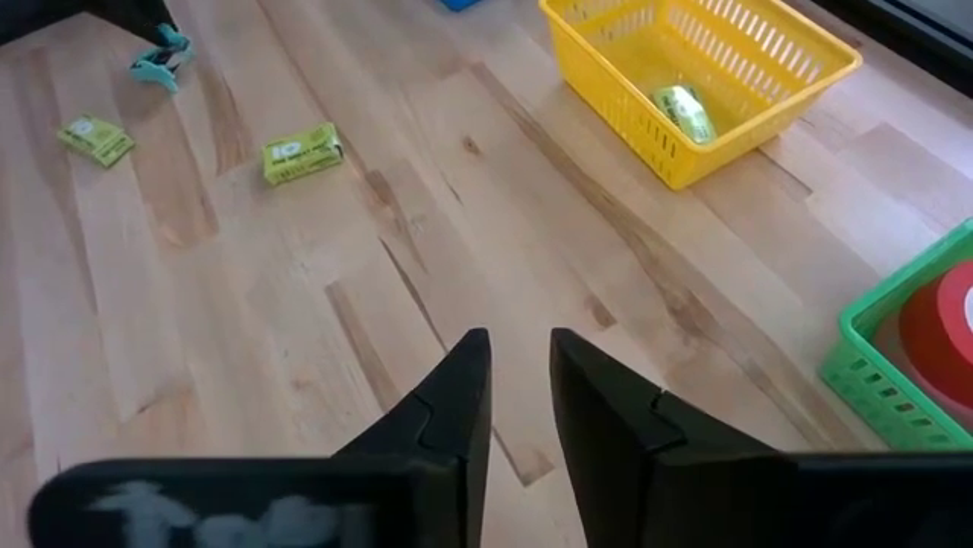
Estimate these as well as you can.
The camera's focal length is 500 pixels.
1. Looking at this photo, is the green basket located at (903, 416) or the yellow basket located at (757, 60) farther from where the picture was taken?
The yellow basket
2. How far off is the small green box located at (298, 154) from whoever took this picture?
33.1 cm
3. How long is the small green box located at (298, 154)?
5.3 cm
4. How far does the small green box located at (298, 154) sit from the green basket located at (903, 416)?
35.2 cm
